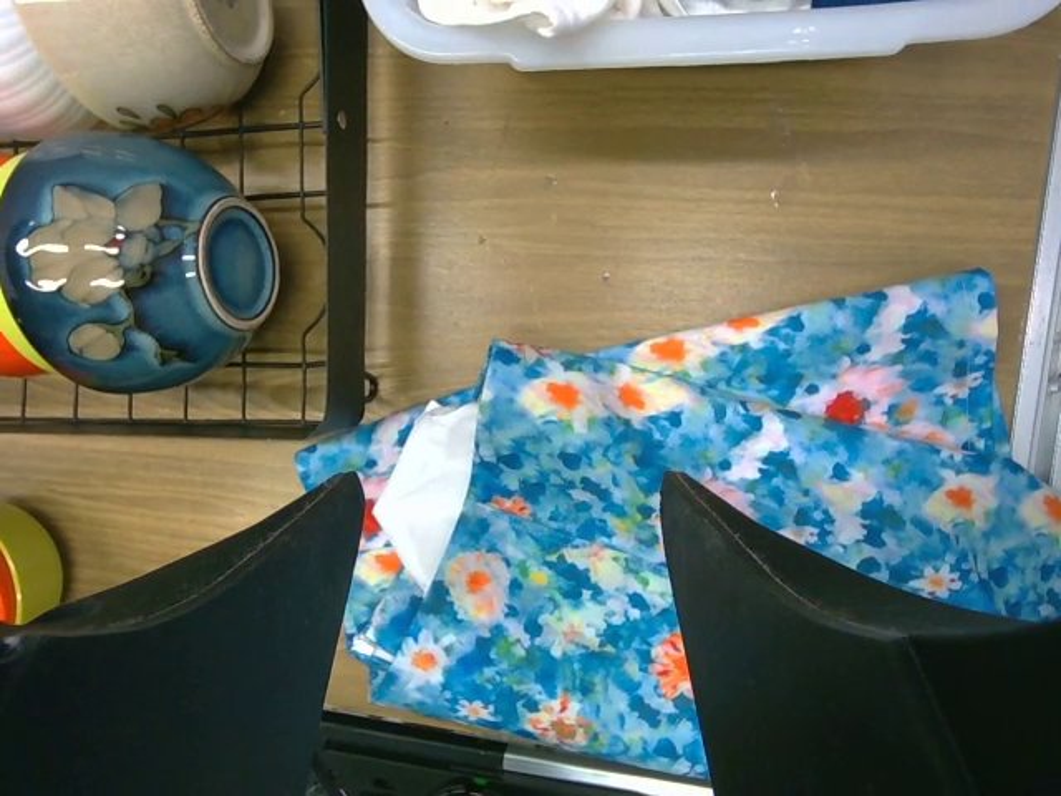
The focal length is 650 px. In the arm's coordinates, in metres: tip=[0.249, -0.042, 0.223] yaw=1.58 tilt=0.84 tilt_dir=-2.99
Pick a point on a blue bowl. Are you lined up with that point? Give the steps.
Blue bowl: pixel (141, 269)
Going straight down, the gripper lands at: (578, 427)
Error right in the picture ~ -0.169 m
Error up in the picture ~ 0.071 m
Picture right, in the arm's axes = (cos(yaw), sin(yaw)) = (cos(1.58), sin(1.58)) = (-0.009, 1.000)
Picture up, in the arm's axes = (-sin(yaw), cos(yaw)) = (-1.000, -0.009)
Move = error right * picture right + error up * picture up = -0.169 * (-0.009, 1.000) + 0.071 * (-1.000, -0.009) = (-0.069, -0.170) m
Target = tip + move = (0.249, -0.042) + (-0.069, -0.170) = (0.180, -0.212) m
Length of the move = sqrt((-0.069)**2 + (-0.170)**2) = 0.183 m
Lined up (within 0.02 m)? 0.183 >= 0.02, so no
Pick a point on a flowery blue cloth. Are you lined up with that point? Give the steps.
Flowery blue cloth: pixel (841, 418)
Going straight down, the gripper lands at: (578, 427)
Error right in the picture ~ 0.133 m
Error up in the picture ~ 0.003 m
Picture right, in the arm's axes = (cos(yaw), sin(yaw)) = (cos(1.58), sin(1.58)) = (-0.009, 1.000)
Picture up, in the arm's axes = (-sin(yaw), cos(yaw)) = (-1.000, -0.009)
Move = error right * picture right + error up * picture up = 0.133 * (-0.009, 1.000) + 0.003 * (-1.000, -0.009) = (-0.004, 0.133) m
Target = tip + move = (0.249, -0.042) + (-0.004, 0.133) = (0.245, 0.091) m
Length of the move = sqrt((-0.004)**2 + 0.133**2) = 0.133 m
Lined up (within 0.02 m)? 0.133 >= 0.02, so no
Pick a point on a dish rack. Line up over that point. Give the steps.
Dish rack: pixel (267, 372)
Going straight down, the gripper lands at: (578, 427)
Error right in the picture ~ -0.185 m
Error up in the picture ~ 0.030 m
Picture right, in the arm's axes = (cos(yaw), sin(yaw)) = (cos(1.58), sin(1.58)) = (-0.009, 1.000)
Picture up, in the arm's axes = (-sin(yaw), cos(yaw)) = (-1.000, -0.009)
Move = error right * picture right + error up * picture up = -0.185 * (-0.009, 1.000) + 0.030 * (-1.000, -0.009) = (-0.028, -0.185) m
Target = tip + move = (0.249, -0.042) + (-0.028, -0.185) = (0.221, -0.227) m
Length of the move = sqrt((-0.028)**2 + (-0.185)**2) = 0.187 m
Lined up already (within 0.02 m)? 0.187 >= 0.02, so no
